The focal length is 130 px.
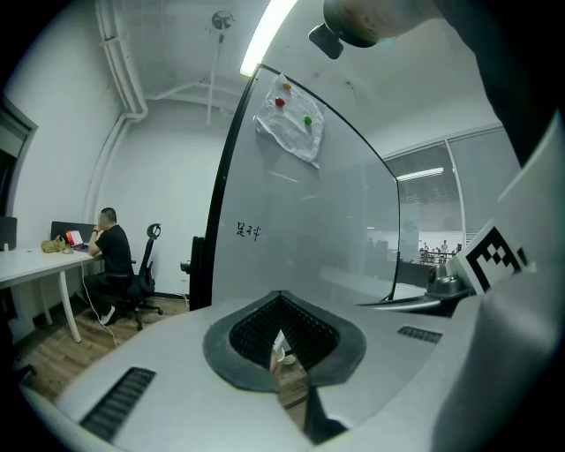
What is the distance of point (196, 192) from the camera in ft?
5.941

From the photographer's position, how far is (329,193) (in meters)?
0.387

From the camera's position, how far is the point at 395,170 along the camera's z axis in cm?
141.5

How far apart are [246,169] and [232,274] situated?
212 mm

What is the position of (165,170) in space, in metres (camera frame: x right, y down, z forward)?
(-1.739, -0.841, 1.544)

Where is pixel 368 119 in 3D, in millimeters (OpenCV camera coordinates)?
(1503, -1843, 1674)

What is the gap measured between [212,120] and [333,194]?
8.942 feet

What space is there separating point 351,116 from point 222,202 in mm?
3005

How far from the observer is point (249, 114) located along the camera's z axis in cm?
25.6

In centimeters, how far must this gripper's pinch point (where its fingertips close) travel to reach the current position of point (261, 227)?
17.7

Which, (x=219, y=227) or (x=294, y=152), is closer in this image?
(x=219, y=227)

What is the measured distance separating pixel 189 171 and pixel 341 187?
2217 millimetres

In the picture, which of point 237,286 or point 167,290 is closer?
point 237,286

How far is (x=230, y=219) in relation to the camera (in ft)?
0.788

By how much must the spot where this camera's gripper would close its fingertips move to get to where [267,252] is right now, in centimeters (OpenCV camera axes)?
(-3.6, 0.3, 16.9)

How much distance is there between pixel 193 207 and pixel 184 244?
1.854ft

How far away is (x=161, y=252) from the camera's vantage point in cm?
154.6

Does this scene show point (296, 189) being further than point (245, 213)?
Yes

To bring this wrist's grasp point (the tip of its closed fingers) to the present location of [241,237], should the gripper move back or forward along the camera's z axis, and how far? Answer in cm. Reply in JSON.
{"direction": "forward", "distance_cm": 14.1}

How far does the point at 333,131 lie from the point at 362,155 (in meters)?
0.223

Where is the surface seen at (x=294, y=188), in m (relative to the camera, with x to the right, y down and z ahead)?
(0.033, -0.093, 0.317)

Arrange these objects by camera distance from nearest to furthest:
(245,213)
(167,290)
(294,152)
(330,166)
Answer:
(245,213) → (294,152) → (330,166) → (167,290)

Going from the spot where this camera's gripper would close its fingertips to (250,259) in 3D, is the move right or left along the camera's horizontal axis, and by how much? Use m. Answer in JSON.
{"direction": "left", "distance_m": 0.070}

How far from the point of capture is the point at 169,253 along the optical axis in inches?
63.17

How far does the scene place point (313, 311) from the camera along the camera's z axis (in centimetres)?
6.9

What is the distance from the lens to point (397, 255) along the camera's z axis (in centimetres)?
82.4

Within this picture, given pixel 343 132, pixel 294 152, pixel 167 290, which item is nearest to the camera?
pixel 294 152
